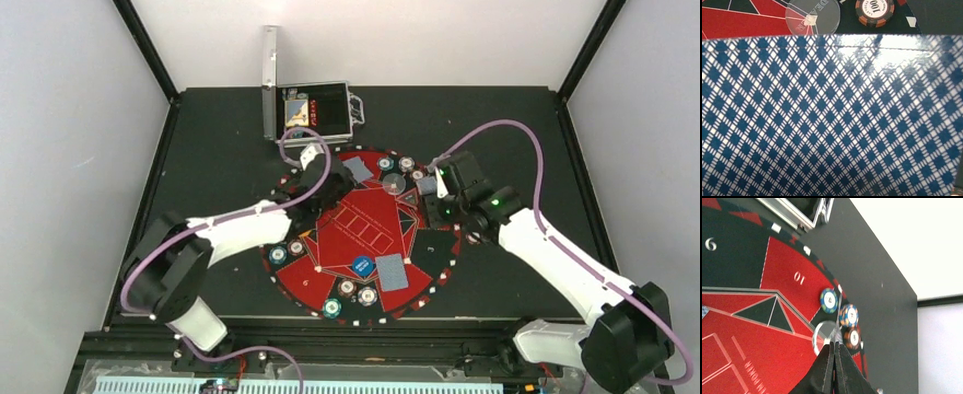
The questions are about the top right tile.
Q1. Camera-wise, point (863, 21) or point (772, 194), which is closer? Answer in JSON.
A1. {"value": "point (772, 194)"}

Q2. Report the point-to-point distance between point (727, 0) and point (725, 127). Use meters. Answer in JSON.
A2. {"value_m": 0.271}

Q3. Need depth of point (815, 85) from the camera. Use meters. Answer in JSON.
A3. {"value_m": 0.053}

Q4. Tell me the distance from the viewpoint to point (806, 31). Use meters. Answer in JSON.
A4. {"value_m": 0.254}

